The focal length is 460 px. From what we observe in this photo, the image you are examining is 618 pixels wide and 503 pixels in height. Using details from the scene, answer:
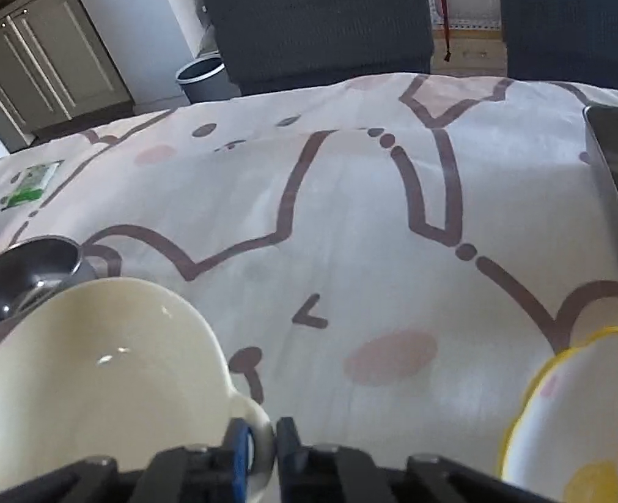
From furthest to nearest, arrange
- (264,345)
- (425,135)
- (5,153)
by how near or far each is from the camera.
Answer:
(5,153)
(425,135)
(264,345)

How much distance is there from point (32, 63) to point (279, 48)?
209.5cm

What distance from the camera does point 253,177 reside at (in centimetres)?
36.5

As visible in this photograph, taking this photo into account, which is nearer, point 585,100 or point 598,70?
point 585,100

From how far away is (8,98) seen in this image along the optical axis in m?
2.261

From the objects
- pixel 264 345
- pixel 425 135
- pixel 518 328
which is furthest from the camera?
pixel 425 135

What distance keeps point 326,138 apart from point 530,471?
0.296 m

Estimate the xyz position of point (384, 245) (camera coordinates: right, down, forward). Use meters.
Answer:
(0.048, -0.004, 0.289)

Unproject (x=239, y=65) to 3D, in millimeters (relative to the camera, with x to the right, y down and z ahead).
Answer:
(-123, -361, 816)

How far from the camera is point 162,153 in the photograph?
0.430 meters

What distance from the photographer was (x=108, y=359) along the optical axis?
0.207 meters

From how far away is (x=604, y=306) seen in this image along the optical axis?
226 mm

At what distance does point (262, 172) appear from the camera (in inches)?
14.46

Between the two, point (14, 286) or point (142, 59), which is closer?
point (14, 286)

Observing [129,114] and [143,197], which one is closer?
[143,197]

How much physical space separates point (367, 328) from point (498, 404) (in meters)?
0.084

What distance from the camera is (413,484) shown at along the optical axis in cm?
7.9

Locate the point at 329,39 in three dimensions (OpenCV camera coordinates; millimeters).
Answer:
(45, -387, 766)

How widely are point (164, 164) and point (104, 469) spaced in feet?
1.227

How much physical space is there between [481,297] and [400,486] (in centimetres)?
18.8

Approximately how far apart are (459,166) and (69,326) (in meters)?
0.281

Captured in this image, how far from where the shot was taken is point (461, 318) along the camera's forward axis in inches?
9.54

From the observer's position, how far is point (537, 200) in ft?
0.948
